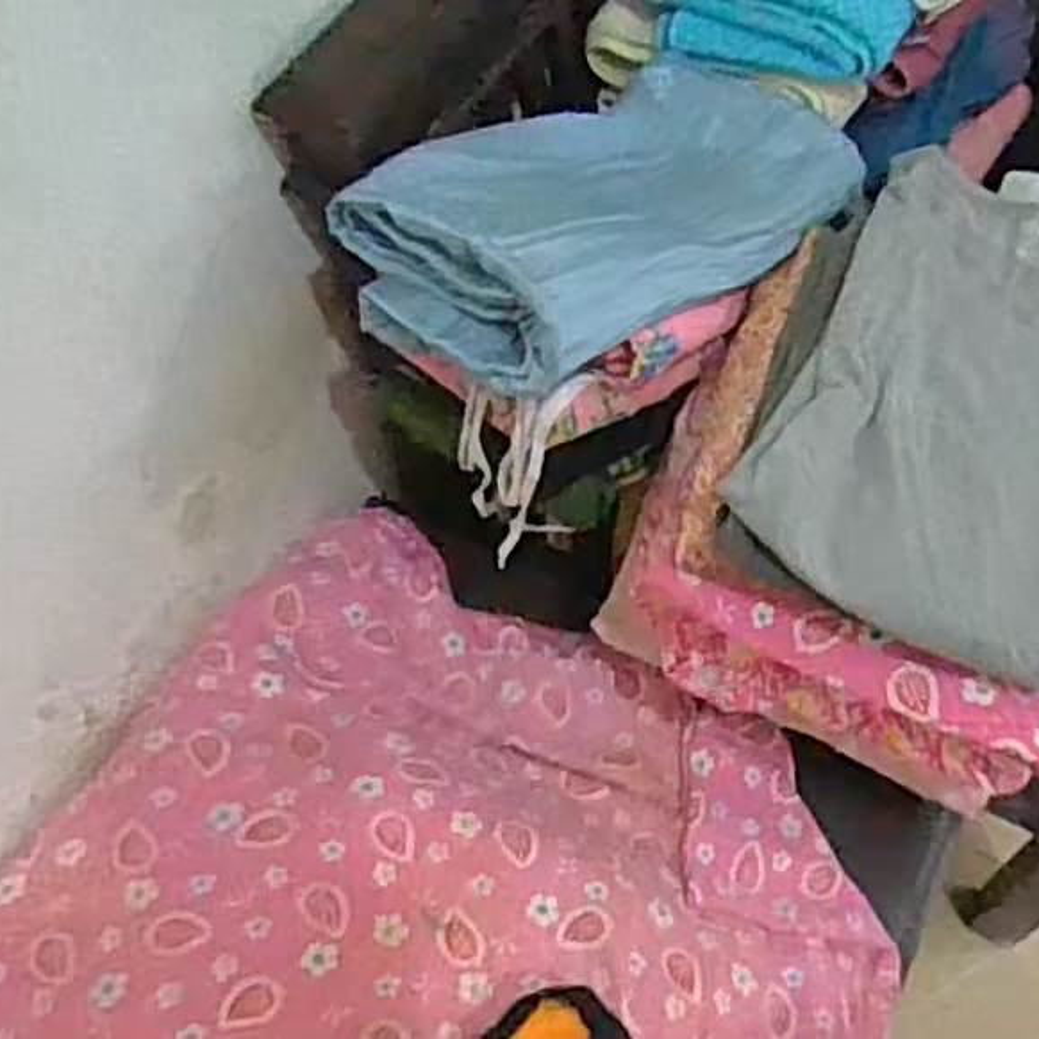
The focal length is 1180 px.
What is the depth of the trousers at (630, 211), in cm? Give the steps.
Endpoints: (362, 330), (790, 98)
Real size ≈ 28.2 cm
Apparent size = √((790 − 362)² + (330 − 98)²) = 487 px
Depth = focal length × real size / apparent size = 1180 × 28.2 / 487 = 68.3 cm
